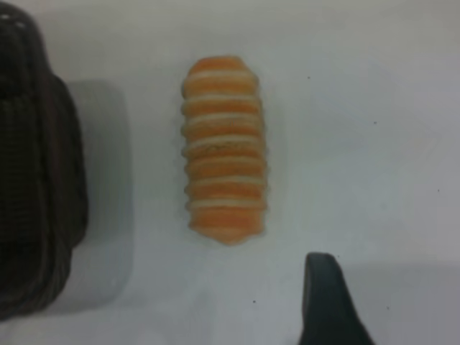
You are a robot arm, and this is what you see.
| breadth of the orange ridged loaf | 6 cm |
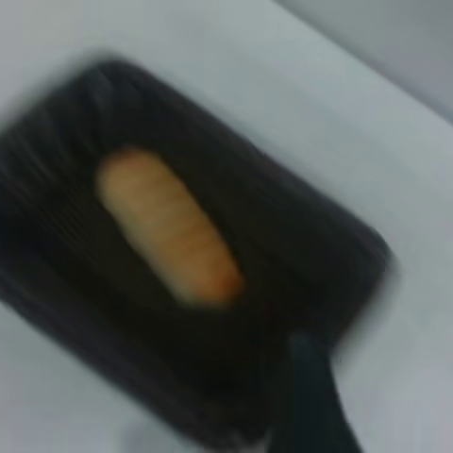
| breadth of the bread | 6 cm |
